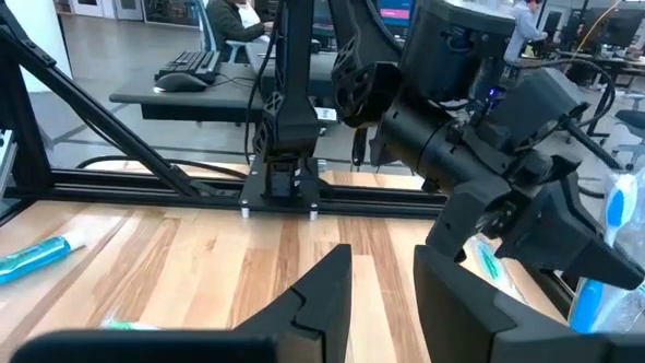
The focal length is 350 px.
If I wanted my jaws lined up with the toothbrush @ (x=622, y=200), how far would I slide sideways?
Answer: Right by 14.3 centimeters
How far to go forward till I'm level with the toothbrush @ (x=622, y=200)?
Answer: 8.9 centimeters
